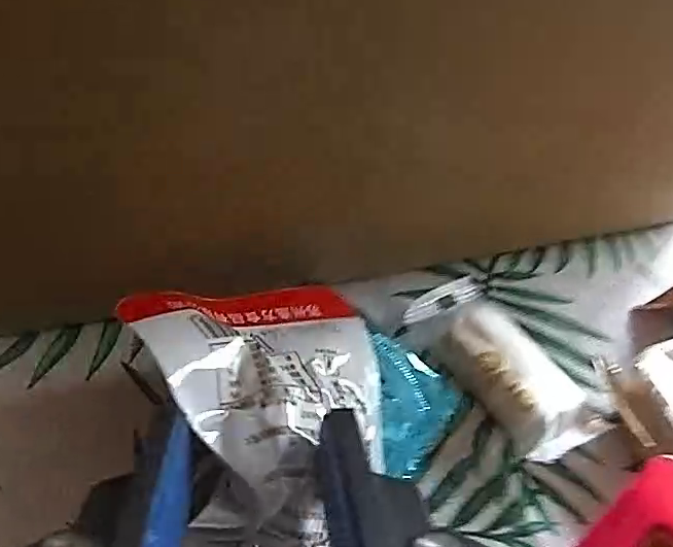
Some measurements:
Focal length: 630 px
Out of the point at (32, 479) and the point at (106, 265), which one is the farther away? the point at (106, 265)
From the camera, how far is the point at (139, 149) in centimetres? 13.8 cm
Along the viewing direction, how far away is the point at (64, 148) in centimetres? 13.0 cm
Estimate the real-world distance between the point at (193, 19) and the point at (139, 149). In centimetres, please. 3.5 cm
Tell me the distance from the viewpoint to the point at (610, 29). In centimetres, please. 16.3 cm
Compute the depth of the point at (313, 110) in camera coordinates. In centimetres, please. 14.8 cm
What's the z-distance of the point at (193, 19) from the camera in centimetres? 11.9 cm
